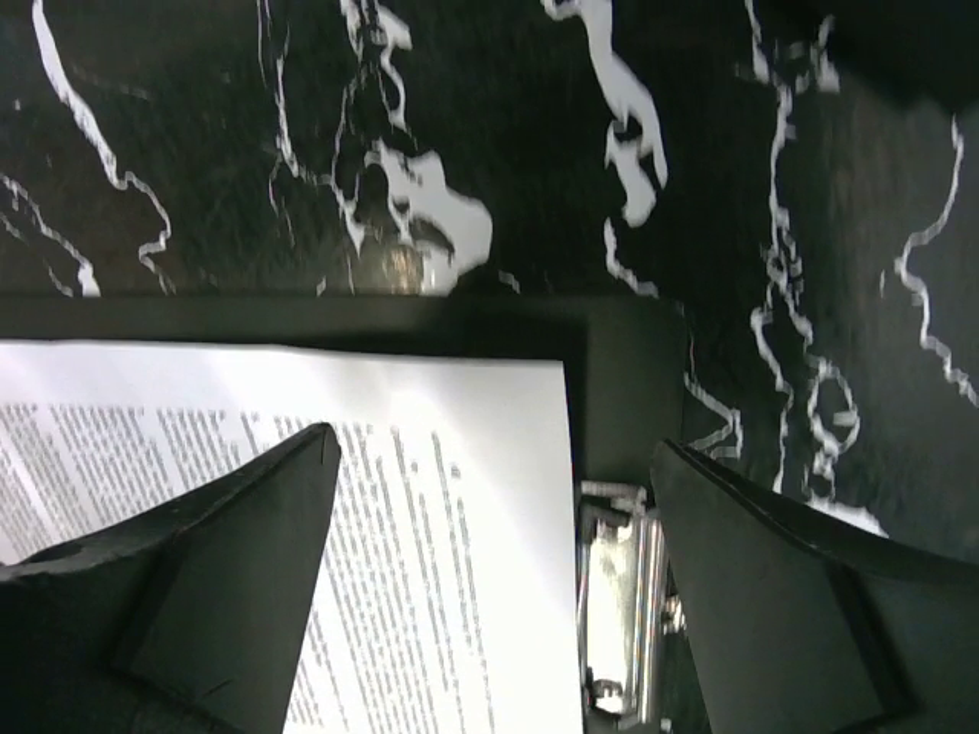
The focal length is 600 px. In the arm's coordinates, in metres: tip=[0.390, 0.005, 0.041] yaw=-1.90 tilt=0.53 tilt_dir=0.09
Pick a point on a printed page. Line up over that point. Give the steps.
Printed page: pixel (439, 633)
Spot straight below the gripper: (513, 401)
Error right in the picture ≈ -0.029 m
Error up in the picture ≈ -0.102 m
Picture right, in the arm's axes = (cos(yaw), sin(yaw)) = (cos(-1.90), sin(-1.90)) = (-0.323, -0.946)
Picture up, in the arm's axes = (-sin(yaw), cos(yaw)) = (0.946, -0.323)
Move = error right × picture right + error up × picture up = -0.029 × (-0.323, -0.946) + (-0.102) × (0.946, -0.323) = (-0.087, 0.060) m
Target = tip + move = (0.390, 0.005) + (-0.087, 0.060) = (0.303, 0.065) m
Distance to move = √((-0.087)² + 0.060²) = 0.106 m
Lined up already (within 0.02 m)? 0.106 ≥ 0.02, so no
